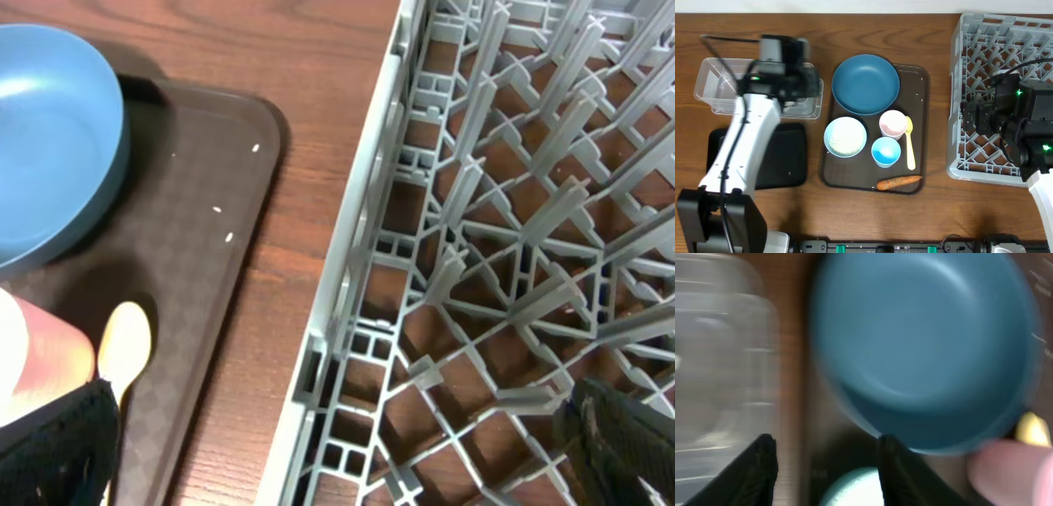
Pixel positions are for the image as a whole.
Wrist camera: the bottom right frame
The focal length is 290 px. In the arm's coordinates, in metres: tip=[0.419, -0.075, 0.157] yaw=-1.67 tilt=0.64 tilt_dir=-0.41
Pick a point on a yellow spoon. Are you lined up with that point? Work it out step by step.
Yellow spoon: pixel (1031, 427)
Going straight down, the gripper lands at: (779, 410)
Gap right in the picture ~ 0.254 m
Gap up in the picture ~ -0.017 m
Picture right, in the arm's axes = (cos(yaw), sin(yaw)) = (cos(-1.67), sin(-1.67)) = (-0.099, -0.995)
Picture up, in the arm's axes = (-sin(yaw), cos(yaw)) = (0.995, -0.099)
Move = gap right * picture right + gap up * picture up = 0.254 * (-0.099, -0.995) + (-0.017) * (0.995, -0.099) = (-0.042, -0.251) m
New position = tip + move = (0.419, -0.075) + (-0.042, -0.251) = (0.377, -0.326) m
Distance to move = sqrt((-0.042)**2 + (-0.251)**2) = 0.254 m
Lined up (within 0.02 m)? 0.254 >= 0.02, so no
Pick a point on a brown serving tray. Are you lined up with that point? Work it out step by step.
Brown serving tray: pixel (835, 439)
Going straight down, the gripper lands at: (779, 410)
Gap right in the picture ~ 0.051 m
Gap up in the picture ~ -0.025 m
Picture right, in the arm's axes = (cos(yaw), sin(yaw)) = (cos(-1.67), sin(-1.67)) = (-0.099, -0.995)
Picture up, in the arm's axes = (-sin(yaw), cos(yaw)) = (0.995, -0.099)
Move = gap right * picture right + gap up * picture up = 0.051 * (-0.099, -0.995) + (-0.025) * (0.995, -0.099) = (-0.030, -0.048) m
New position = tip + move = (0.419, -0.075) + (-0.030, -0.048) = (0.389, -0.123) m
Distance to move = sqrt((-0.030)**2 + (-0.048)**2) = 0.057 m
Lined up (within 0.02 m)? 0.057 >= 0.02, so no
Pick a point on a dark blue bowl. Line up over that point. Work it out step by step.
Dark blue bowl: pixel (928, 337)
Going straight down, the gripper lands at: (779, 410)
Gap right in the picture ~ 0.146 m
Gap up in the picture ~ 0.073 m
Picture right, in the arm's axes = (cos(yaw), sin(yaw)) = (cos(-1.67), sin(-1.67)) = (-0.099, -0.995)
Picture up, in the arm's axes = (-sin(yaw), cos(yaw)) = (0.995, -0.099)
Move = gap right * picture right + gap up * picture up = 0.146 * (-0.099, -0.995) + 0.073 * (0.995, -0.099) = (0.058, -0.152) m
New position = tip + move = (0.419, -0.075) + (0.058, -0.152) = (0.477, -0.227) m
Distance to move = sqrt(0.058**2 + (-0.152)**2) = 0.163 m
Lined up already (within 0.02 m)? 0.163 >= 0.02, so no
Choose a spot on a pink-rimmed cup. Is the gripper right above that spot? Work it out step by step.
Pink-rimmed cup: pixel (1036, 475)
Going straight down, the gripper lands at: (779, 410)
Gap right in the picture ~ 0.181 m
Gap up in the picture ~ -0.040 m
Picture right, in the arm's axes = (cos(yaw), sin(yaw)) = (cos(-1.67), sin(-1.67)) = (-0.099, -0.995)
Picture up, in the arm's axes = (-sin(yaw), cos(yaw)) = (0.995, -0.099)
Move = gap right * picture right + gap up * picture up = 0.181 * (-0.099, -0.995) + (-0.040) * (0.995, -0.099) = (-0.058, -0.176) m
New position = tip + move = (0.419, -0.075) + (-0.058, -0.176) = (0.361, -0.251) m
Distance to move = sqrt((-0.058)**2 + (-0.176)**2) = 0.185 m
Lined up (within 0.02 m)? 0.185 >= 0.02, so no
